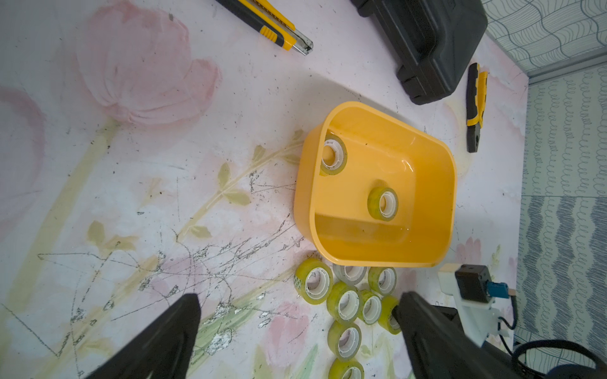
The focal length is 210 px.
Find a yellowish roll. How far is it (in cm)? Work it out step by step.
Location: (313, 273)
Edges: (299, 266), (328, 295)
Size in pixels = √((328 - 299)² + (295 - 266)²) = 41 px
Actual size ≈ 5.1 cm
Depth = focal length · actual size / size in pixels = 210 · 5.1 / 41 = 26.1 cm
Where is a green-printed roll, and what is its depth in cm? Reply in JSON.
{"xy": [382, 200], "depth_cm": 32.7}
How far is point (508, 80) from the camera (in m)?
0.53
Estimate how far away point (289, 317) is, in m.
0.26
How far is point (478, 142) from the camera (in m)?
0.43
